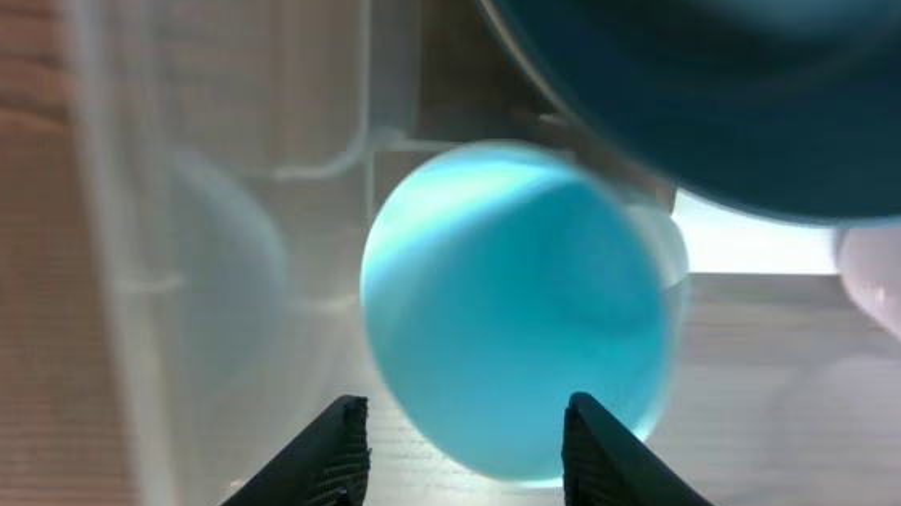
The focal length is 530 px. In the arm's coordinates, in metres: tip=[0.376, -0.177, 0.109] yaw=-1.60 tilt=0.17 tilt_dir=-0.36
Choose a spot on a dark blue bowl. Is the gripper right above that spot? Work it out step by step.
Dark blue bowl: pixel (806, 131)
Spot straight below the gripper: (434, 237)
Gap right in the image ≈ 0.095 m
Gap up in the image ≈ 0.048 m
Image right, in the arm's axes = (cos(yaw), sin(yaw)) = (cos(-1.60), sin(-1.60)) = (-0.029, -1.000)
Image up, in the arm's axes = (-sin(yaw), cos(yaw)) = (1.000, -0.029)
Move = gap right · image right + gap up · image up = 0.095 · (-0.029, -1.000) + 0.048 · (1.000, -0.029) = (0.045, -0.096) m
Goal = tip + move = (0.376, -0.177) + (0.045, -0.096) = (0.421, -0.273) m
Length of the move = √(0.045² + (-0.096)²) = 0.106 m
Lined up (within 0.02 m)? 0.106 ≥ 0.02, so no
